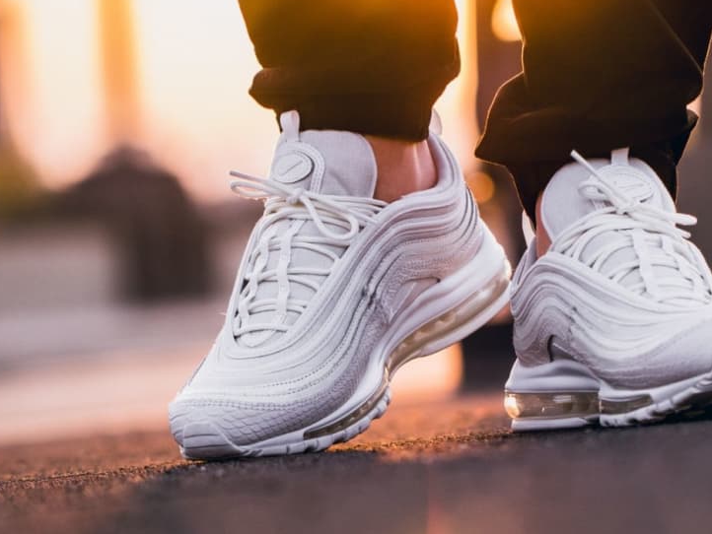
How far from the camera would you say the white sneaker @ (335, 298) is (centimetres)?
126 cm
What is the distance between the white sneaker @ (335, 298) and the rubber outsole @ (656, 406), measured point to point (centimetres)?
22 cm
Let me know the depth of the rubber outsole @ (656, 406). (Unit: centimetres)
120 cm
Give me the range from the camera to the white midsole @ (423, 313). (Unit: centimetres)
134 cm
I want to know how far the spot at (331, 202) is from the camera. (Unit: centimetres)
129 cm
